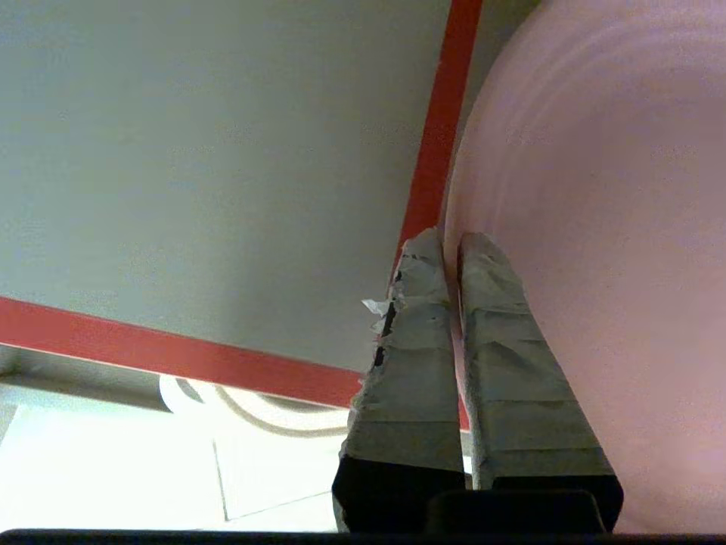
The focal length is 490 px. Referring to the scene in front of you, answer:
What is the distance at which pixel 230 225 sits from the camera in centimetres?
11.3

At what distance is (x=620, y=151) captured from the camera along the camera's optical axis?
0.159m

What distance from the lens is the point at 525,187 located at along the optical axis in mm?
151

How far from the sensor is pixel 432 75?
12.4 cm

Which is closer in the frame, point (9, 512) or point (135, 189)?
point (135, 189)

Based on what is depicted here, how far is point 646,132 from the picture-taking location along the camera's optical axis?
0.160 metres

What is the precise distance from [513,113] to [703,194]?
0.086 meters

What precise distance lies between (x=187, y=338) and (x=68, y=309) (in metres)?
0.024

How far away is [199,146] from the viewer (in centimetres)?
11.1

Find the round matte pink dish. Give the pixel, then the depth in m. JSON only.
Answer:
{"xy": [680, 265], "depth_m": 0.166}

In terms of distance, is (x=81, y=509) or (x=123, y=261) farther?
(x=81, y=509)

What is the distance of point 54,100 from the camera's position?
10.5 centimetres

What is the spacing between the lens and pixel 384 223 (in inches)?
4.77

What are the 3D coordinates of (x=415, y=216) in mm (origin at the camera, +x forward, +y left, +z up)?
(124, -14, 14)

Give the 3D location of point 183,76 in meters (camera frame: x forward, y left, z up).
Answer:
(0.111, 0.039, 0.043)

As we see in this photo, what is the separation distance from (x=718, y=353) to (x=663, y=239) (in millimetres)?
49

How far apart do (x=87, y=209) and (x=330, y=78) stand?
60mm

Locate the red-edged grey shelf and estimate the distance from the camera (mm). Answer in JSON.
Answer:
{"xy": [150, 167], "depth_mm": 109}

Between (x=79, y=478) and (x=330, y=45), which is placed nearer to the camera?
(x=330, y=45)
